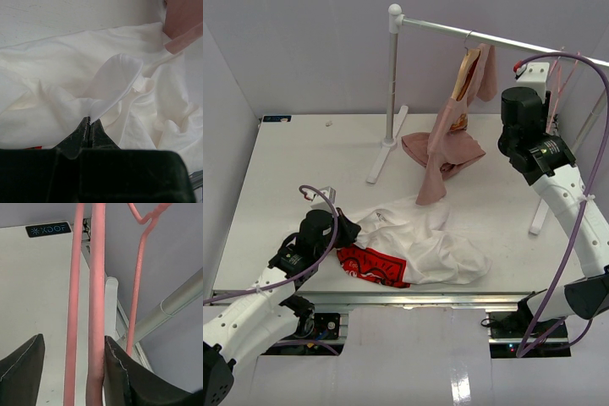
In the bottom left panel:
Between the surface at [44, 369] and the surface at [97, 219], the lens is nearest to the surface at [97, 219].
Between the surface at [125, 315] and the surface at [171, 334], the lens is nearest to the surface at [171, 334].
The camera is separated from the surface at [111, 281] by 0.611 metres.
The surface at [155, 270] has a depth from the camera of 0.546 metres.
The depth of the surface at [2, 260] is 0.568 metres.
